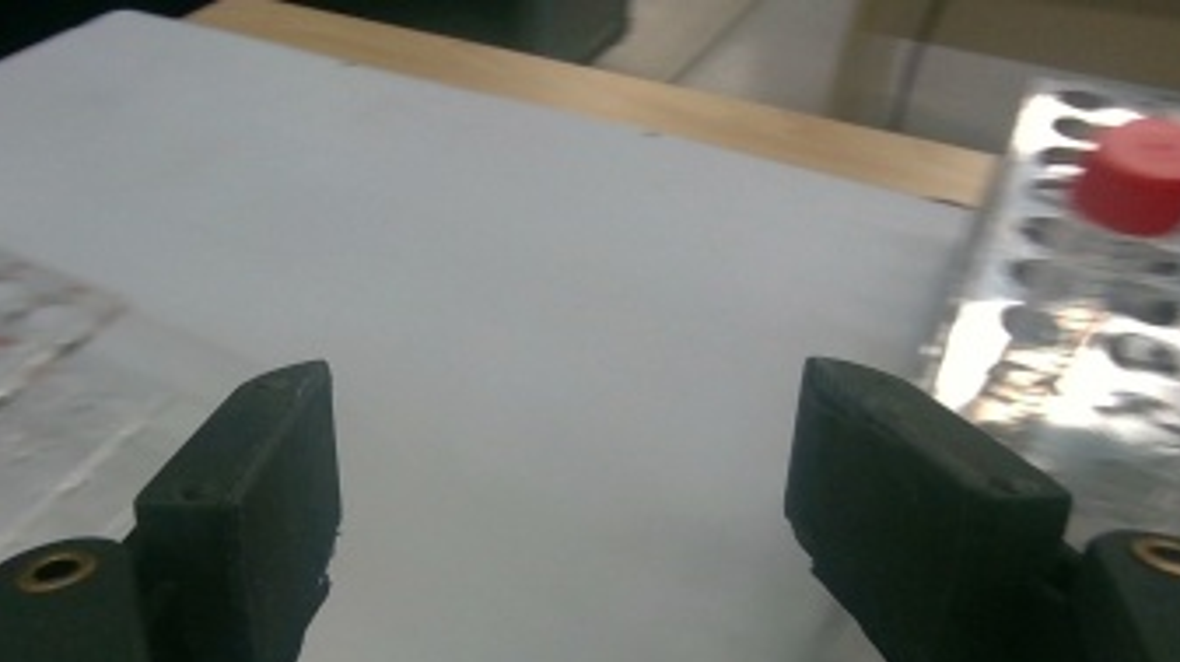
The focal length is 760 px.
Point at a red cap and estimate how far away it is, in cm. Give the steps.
Location: (1153, 169)
Endpoints: (1126, 234), (1177, 119)
Apparent size = √((1177 - 1126)² + (234 - 119)²) = 126 px
Actual size ≈ 2.2 cm
Depth = focal length · actual size / apparent size = 760 · 2.2 / 126 = 13.3 cm
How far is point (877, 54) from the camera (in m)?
1.347
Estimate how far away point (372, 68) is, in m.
0.505
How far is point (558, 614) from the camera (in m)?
0.219
